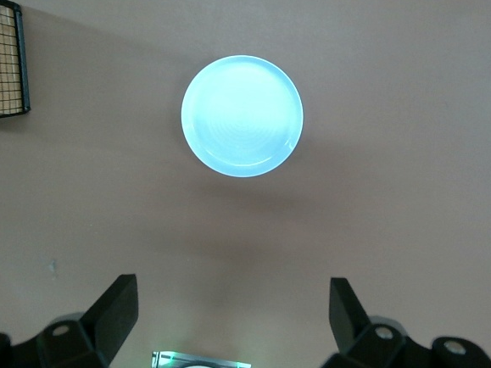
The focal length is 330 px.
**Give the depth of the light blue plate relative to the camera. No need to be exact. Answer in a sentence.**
Its depth is about 51 centimeters.

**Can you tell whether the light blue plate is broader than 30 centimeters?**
no

